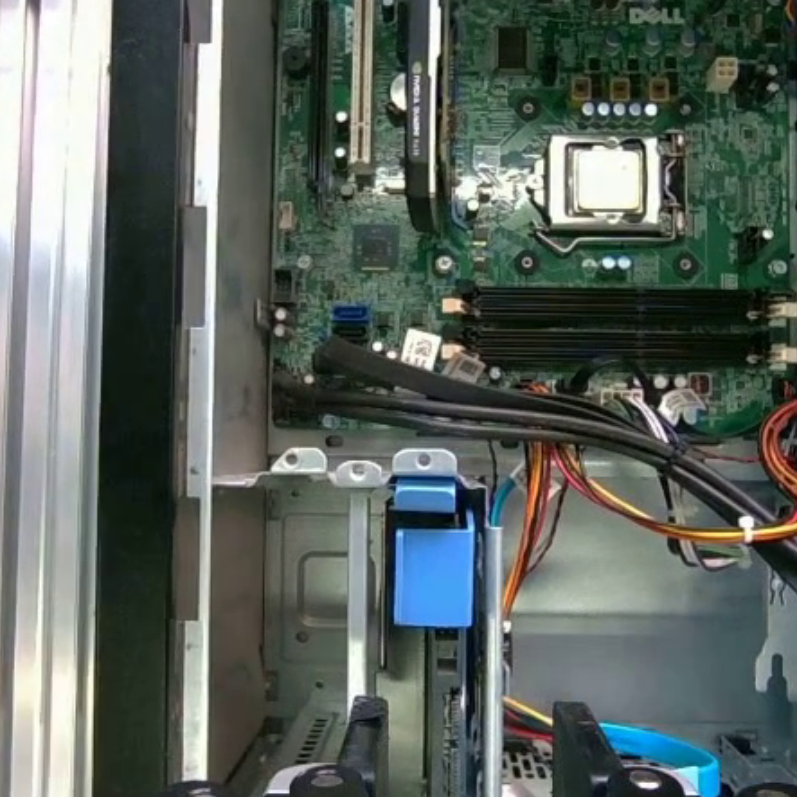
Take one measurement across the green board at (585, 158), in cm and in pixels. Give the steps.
Real size ≈ 25.1 cm
Opposite edges: (273, 201), (788, 131)
Apparent size = sqrt((788 - 273)^2 + (201 - 131)^2) = 520 px
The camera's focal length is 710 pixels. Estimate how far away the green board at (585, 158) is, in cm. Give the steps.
Distance from the camera = focal length * real size / apparent size = 710 * 25.1 / 520 = 34.3 cm
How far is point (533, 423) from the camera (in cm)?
26.7
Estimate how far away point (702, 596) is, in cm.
34.8
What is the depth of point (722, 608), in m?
0.348
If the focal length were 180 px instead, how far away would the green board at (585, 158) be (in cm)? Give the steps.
Distance from the camera = focal length * real size / apparent size = 180 * 25.1 / 520 = 8.7 cm
